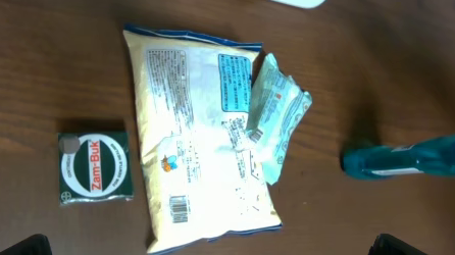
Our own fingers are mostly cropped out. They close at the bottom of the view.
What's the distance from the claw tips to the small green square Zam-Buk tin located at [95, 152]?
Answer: Right now, the small green square Zam-Buk tin located at [95, 152] is 223 mm from the gripper tips.
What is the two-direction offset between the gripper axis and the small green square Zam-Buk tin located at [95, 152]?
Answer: The alignment correction needed for the small green square Zam-Buk tin located at [95, 152] in the gripper frame is 100 mm left and 69 mm down.
